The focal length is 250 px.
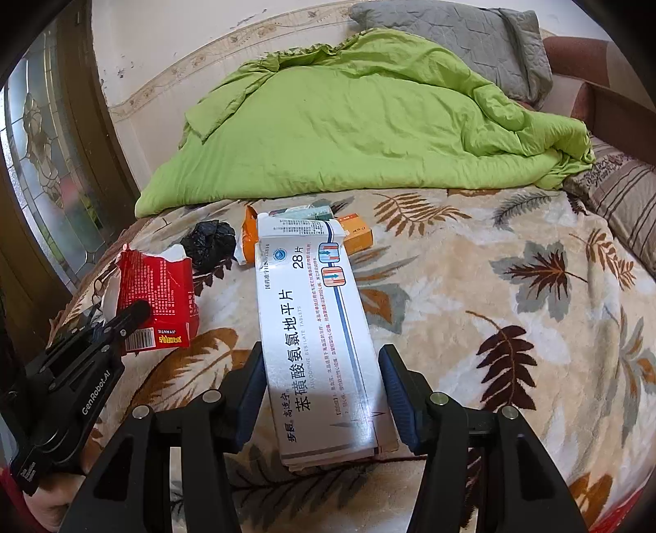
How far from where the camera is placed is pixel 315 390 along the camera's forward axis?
0.327 ft

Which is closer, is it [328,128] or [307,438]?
[307,438]

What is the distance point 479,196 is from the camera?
380 mm

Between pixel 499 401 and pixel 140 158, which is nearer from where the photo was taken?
pixel 499 401

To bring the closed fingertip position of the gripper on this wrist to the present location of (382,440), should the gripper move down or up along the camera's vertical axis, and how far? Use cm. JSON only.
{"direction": "down", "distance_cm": 3.0}

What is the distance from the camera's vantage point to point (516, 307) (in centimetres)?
19.7

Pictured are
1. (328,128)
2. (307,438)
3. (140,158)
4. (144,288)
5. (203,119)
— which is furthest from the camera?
(140,158)

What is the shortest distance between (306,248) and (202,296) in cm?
23.0

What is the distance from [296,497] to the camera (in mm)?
122

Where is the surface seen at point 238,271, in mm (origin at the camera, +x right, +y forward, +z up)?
(-119, 336, 16)

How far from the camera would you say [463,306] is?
0.22 m

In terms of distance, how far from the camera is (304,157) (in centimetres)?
48.6

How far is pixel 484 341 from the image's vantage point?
0.18 m

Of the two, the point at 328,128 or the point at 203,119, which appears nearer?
the point at 328,128

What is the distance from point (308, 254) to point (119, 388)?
274mm

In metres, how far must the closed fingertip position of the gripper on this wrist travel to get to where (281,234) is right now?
0.07

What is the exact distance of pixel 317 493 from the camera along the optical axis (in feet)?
0.40

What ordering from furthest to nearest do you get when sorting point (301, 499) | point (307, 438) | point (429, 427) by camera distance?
point (301, 499)
point (307, 438)
point (429, 427)

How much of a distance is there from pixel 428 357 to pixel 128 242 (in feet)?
2.53

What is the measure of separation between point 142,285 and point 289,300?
5.39 inches

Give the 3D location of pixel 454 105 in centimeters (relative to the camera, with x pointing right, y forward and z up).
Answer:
(31.2, 42.8, 42.2)

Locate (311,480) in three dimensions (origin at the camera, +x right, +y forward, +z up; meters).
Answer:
(-0.008, 0.130, -0.131)

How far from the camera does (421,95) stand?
17.70 inches

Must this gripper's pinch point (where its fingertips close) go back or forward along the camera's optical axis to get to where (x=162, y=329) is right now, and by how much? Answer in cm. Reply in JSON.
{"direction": "forward", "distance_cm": 4.8}

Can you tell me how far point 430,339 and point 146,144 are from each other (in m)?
1.36

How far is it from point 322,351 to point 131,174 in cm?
132.4

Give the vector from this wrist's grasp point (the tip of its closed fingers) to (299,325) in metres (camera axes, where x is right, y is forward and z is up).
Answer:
(-0.012, -0.015, 0.017)
